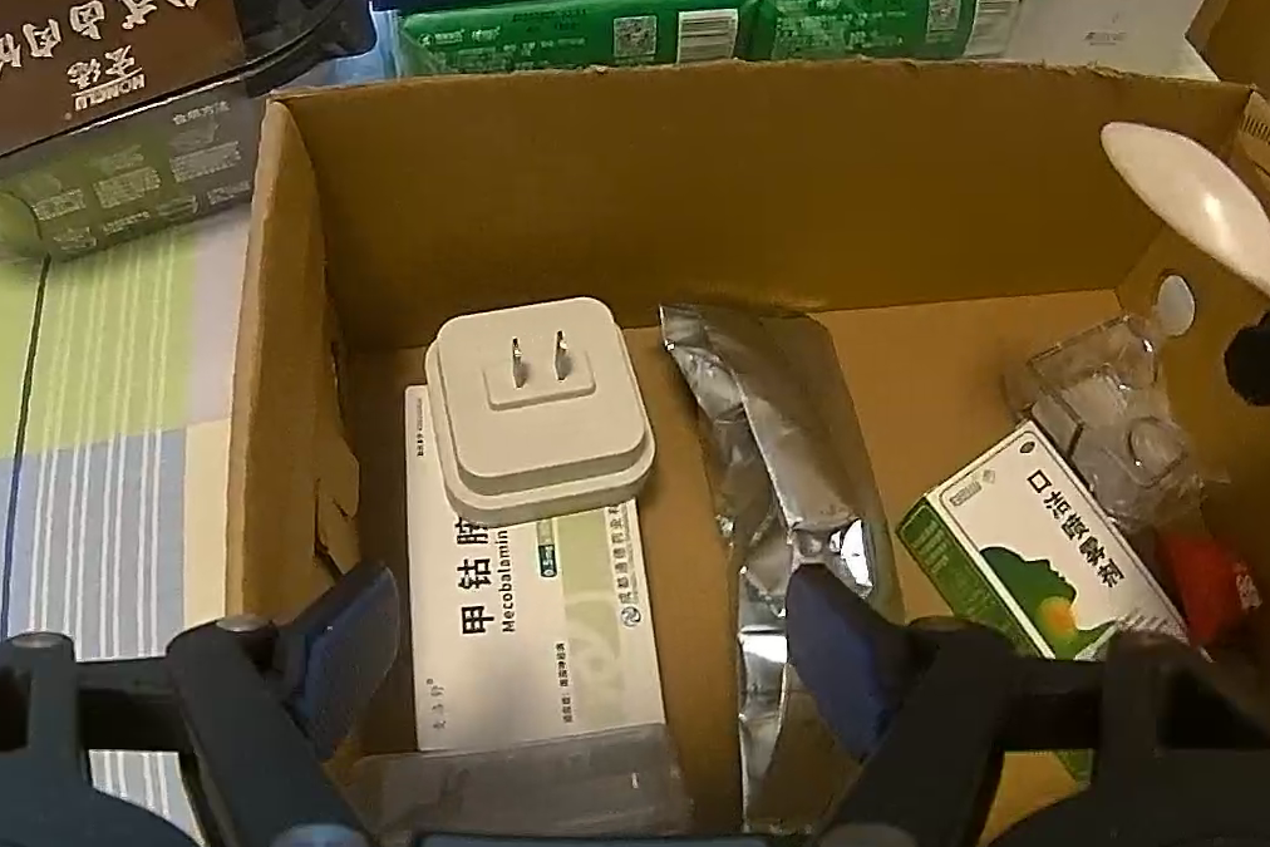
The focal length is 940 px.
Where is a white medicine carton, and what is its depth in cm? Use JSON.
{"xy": [531, 634], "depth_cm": 26.2}
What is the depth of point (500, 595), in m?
0.27
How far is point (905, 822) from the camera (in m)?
0.06
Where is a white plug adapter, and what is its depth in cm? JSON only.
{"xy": [538, 407], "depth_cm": 27.9}
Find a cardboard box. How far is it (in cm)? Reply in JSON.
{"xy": [564, 180], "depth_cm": 27.2}
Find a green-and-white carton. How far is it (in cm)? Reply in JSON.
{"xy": [1029, 547], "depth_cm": 27.6}
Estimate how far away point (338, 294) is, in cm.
29.2
